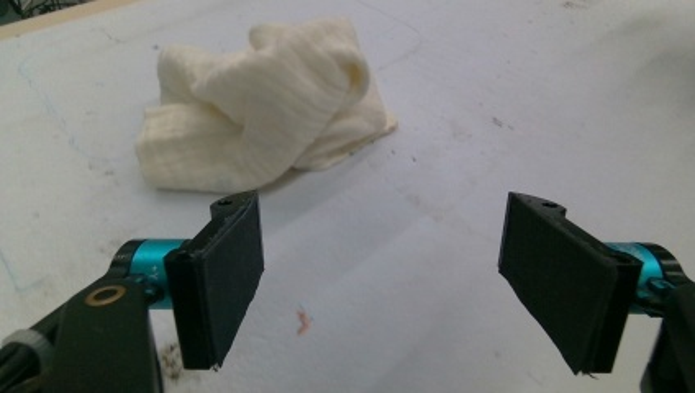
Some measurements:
<question>Could you tell me whether the cloth would fit into a gap 0.03 m wide? True or false?</question>
<answer>False.</answer>
<question>Measure the cloth for me, longest side.</question>
<answer>I'd guess 0.129 m.</answer>
